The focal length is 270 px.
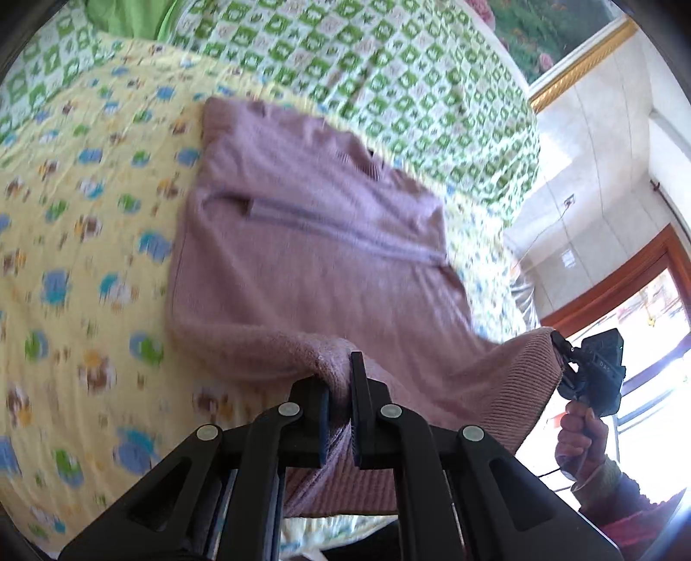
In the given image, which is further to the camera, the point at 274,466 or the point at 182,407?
the point at 182,407

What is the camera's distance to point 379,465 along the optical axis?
6.5 centimetres

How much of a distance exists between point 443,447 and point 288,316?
215mm

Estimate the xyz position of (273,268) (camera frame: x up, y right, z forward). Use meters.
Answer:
(0.022, -0.071, 0.277)

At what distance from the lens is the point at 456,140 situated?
607 mm

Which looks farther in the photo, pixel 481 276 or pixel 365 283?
pixel 481 276

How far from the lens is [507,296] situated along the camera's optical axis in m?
0.715

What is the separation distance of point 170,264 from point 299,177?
0.215m

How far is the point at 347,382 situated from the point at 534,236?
1894mm

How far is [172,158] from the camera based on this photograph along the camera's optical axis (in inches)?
9.95

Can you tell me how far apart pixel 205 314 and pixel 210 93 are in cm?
37.2

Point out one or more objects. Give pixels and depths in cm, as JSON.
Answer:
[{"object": "pink sweater", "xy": [311, 233], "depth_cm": 33.7}, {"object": "green checked blanket", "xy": [389, 78], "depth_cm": 44.0}]

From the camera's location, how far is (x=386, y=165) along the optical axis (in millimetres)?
530

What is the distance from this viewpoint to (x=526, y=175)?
2.429ft

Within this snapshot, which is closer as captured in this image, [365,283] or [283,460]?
[283,460]

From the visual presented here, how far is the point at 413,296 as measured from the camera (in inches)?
15.96

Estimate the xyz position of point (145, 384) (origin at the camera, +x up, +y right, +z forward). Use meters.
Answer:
(-0.073, -0.149, 0.152)

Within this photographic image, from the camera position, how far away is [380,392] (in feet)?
0.301
